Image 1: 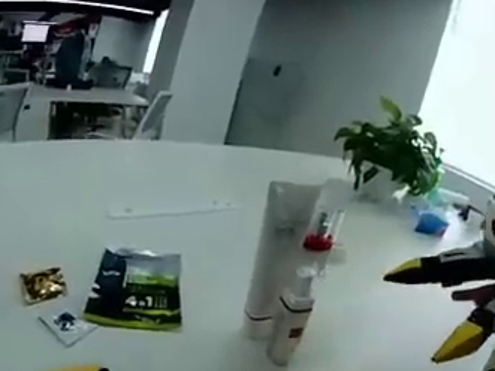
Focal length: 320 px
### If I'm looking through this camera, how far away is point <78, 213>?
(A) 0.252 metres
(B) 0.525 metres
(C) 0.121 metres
(B) 0.525 metres

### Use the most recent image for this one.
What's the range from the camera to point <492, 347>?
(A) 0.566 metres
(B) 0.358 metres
(B) 0.358 metres

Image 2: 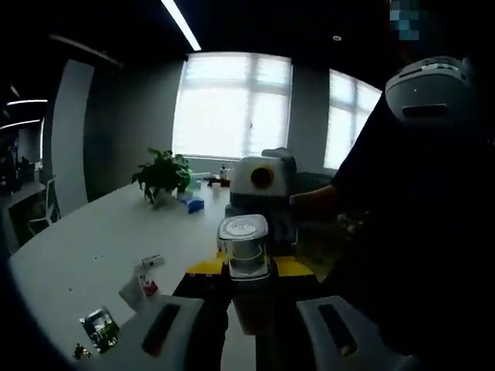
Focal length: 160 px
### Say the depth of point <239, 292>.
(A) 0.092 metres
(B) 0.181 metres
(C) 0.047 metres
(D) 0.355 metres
(A) 0.092 metres

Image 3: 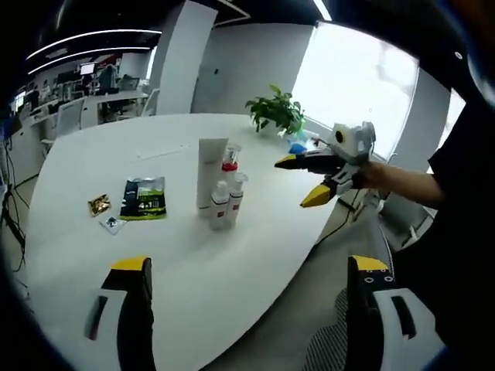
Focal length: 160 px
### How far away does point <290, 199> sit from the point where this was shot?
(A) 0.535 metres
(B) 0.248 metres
(A) 0.535 metres

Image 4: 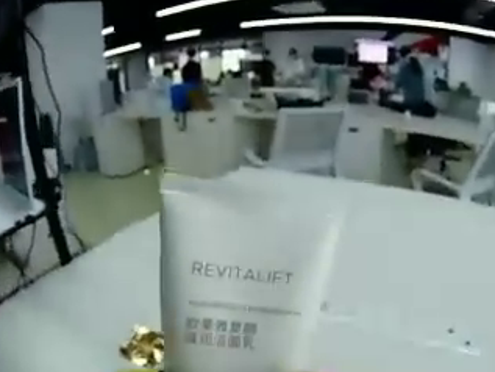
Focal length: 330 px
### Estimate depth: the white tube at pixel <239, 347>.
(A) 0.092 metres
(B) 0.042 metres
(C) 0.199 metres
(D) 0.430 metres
(A) 0.092 metres

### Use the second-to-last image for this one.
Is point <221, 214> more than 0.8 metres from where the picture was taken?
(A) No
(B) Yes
(A) No

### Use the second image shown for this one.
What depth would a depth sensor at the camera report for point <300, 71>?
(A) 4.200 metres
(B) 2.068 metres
(B) 2.068 metres

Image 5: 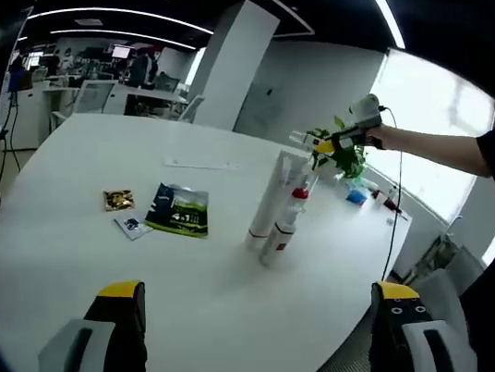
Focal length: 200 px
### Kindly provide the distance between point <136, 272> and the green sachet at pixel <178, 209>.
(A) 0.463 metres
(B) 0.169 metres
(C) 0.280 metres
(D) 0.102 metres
(B) 0.169 metres

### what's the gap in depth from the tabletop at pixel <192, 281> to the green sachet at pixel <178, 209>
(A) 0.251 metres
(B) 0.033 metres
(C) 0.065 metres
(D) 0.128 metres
(D) 0.128 metres

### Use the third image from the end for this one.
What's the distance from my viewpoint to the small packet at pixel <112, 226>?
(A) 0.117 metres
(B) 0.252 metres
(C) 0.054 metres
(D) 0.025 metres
(B) 0.252 metres

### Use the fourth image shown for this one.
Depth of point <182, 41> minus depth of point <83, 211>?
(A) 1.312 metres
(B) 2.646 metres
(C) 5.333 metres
(B) 2.646 metres

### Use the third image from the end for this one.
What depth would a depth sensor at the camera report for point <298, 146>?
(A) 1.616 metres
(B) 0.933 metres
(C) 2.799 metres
(B) 0.933 metres

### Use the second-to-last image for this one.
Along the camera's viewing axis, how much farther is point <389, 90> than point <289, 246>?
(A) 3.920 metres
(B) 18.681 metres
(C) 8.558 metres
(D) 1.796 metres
(A) 3.920 metres

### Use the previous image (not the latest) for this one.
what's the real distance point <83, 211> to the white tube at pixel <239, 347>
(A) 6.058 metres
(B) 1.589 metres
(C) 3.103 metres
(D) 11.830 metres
(C) 3.103 metres

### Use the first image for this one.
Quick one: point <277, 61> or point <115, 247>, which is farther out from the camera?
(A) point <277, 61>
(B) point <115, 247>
(A) point <277, 61>

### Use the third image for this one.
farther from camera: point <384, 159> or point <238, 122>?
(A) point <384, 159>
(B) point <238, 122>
(A) point <384, 159>

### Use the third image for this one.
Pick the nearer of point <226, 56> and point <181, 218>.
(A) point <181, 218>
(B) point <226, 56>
(A) point <181, 218>

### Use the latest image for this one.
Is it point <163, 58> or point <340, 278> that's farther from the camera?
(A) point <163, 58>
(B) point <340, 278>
(A) point <163, 58>

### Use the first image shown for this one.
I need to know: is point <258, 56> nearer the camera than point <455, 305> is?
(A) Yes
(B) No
(B) No

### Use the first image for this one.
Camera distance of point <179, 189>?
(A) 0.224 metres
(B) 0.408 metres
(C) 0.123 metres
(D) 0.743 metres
(D) 0.743 metres

